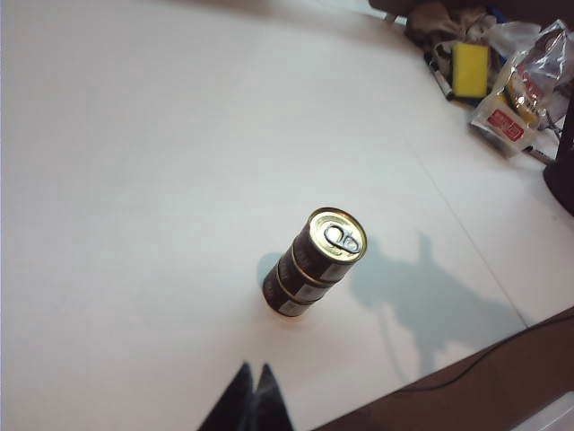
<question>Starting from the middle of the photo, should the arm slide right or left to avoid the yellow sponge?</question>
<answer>Left.</answer>
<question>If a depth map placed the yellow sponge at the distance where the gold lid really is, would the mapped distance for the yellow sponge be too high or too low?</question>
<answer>Too low.</answer>
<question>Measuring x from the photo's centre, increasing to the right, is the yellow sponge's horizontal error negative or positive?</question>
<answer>Positive.</answer>
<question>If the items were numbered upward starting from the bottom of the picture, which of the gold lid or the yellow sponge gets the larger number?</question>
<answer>The yellow sponge.</answer>
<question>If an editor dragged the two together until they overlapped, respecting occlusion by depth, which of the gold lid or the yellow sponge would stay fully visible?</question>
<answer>The gold lid.</answer>
